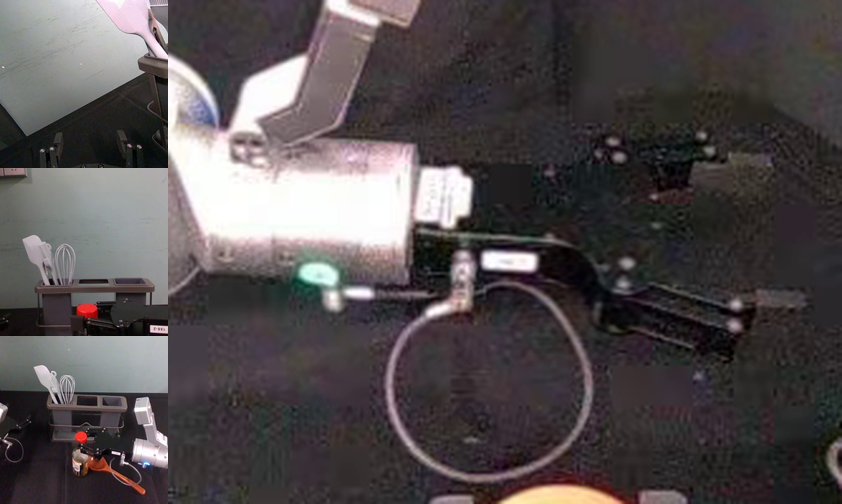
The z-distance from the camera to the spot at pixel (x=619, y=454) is 445 mm.
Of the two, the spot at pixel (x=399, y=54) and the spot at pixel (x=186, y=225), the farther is the spot at pixel (x=399, y=54).
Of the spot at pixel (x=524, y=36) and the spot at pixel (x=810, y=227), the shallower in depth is the spot at pixel (x=810, y=227).
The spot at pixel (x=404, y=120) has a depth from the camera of 819 mm.
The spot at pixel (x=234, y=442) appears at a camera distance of 448 mm.
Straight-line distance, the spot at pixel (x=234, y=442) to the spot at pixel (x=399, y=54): 420 mm.
